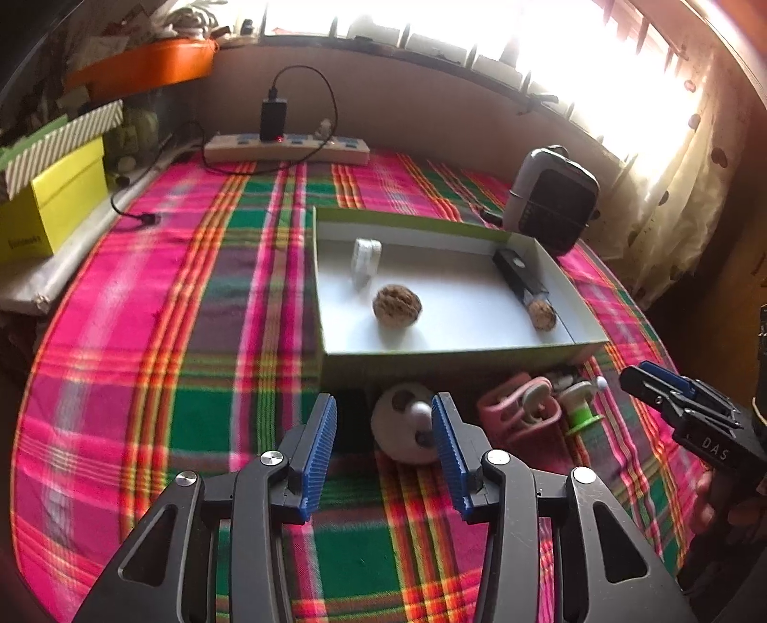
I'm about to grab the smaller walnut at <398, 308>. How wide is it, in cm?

3.0

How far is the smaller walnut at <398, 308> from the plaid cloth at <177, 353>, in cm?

14.2

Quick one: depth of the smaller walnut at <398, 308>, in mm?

181

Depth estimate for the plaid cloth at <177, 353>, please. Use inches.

5.8

